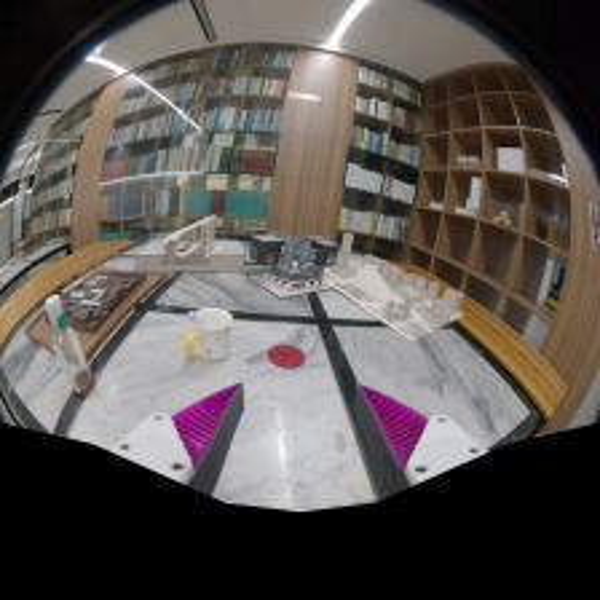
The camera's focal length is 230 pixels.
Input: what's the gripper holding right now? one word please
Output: nothing
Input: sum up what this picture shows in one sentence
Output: a wide fisheye view of an open gripper over a marble table with a mug, a bottle and some models, in a room lined with bookshelves.
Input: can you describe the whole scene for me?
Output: a gripper with two purple ribbed fingers is open over a white and grey marble surface with dark stripes. on it there's a white mug with a yellow handle, a flat red disc, a clear bottle and several pale and dark architectural-looking models. behind it are tall shelves full of books and a wooden cubby shelf on the right.
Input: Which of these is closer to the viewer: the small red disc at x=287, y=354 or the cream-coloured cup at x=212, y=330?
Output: The cream-coloured cup
